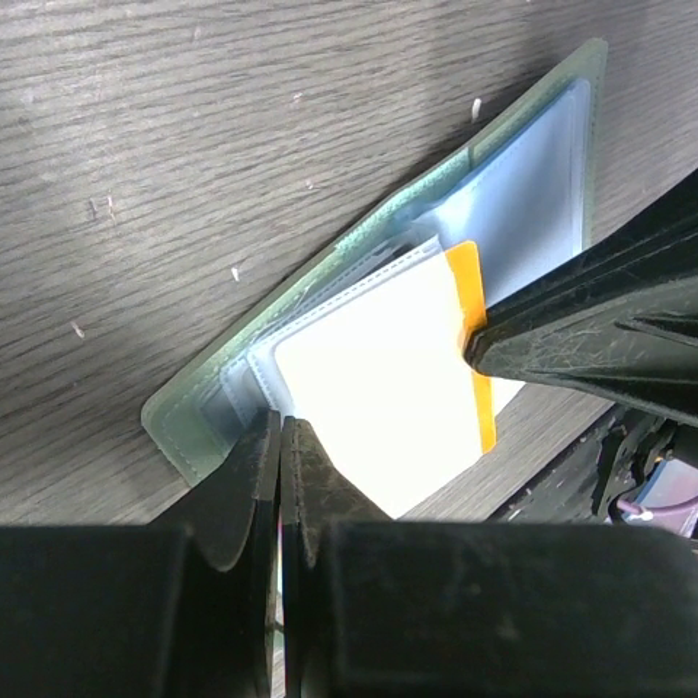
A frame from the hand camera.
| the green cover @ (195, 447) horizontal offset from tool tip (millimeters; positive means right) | -18 |
